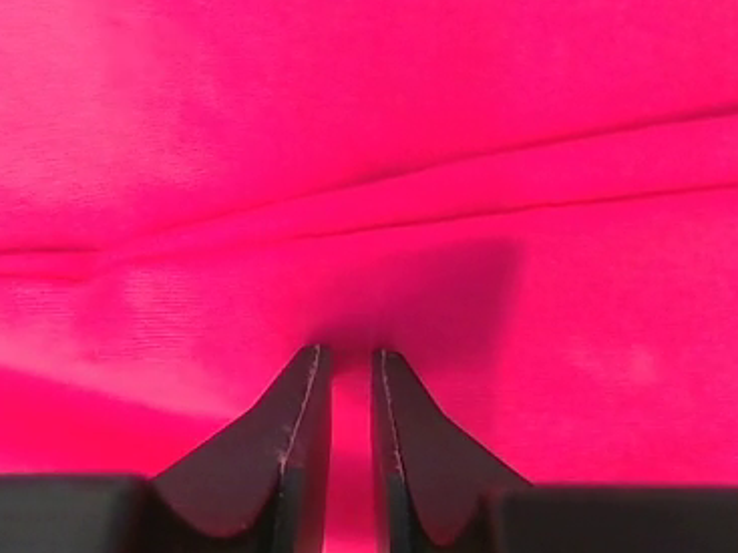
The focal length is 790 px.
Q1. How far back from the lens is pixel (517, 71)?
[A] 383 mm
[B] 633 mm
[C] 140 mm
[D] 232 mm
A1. [C]

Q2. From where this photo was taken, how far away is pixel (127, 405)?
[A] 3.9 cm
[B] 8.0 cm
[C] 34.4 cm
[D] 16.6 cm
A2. [D]

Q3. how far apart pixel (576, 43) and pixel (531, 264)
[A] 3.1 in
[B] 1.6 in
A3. [B]

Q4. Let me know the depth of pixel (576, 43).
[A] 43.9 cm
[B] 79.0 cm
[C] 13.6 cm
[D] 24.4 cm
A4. [C]

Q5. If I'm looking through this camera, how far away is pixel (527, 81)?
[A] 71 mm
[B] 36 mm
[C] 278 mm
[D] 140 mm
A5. [D]

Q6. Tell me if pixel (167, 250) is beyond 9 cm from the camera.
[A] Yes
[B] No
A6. [A]

